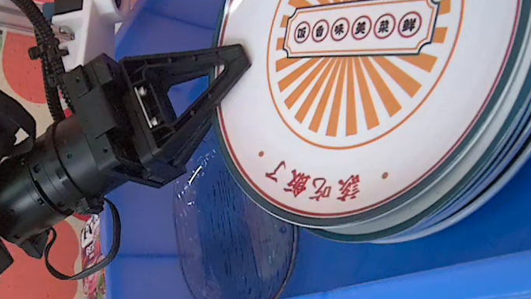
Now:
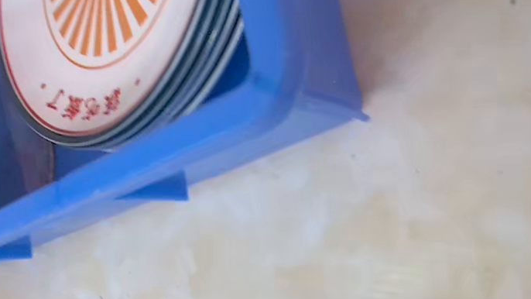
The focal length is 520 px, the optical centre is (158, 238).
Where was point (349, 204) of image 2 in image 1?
out of view
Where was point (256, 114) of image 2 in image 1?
out of view
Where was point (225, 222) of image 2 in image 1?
out of view
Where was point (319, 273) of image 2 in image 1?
out of view
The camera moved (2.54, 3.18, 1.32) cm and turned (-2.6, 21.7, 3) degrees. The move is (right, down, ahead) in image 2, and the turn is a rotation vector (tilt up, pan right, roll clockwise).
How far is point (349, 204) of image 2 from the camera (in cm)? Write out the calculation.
Match in image 1: out of view, so can't triangulate
Depth: about 22.9 cm
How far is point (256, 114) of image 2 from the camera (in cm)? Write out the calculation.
Match in image 1: out of view, so can't triangulate
Depth: about 14.9 cm
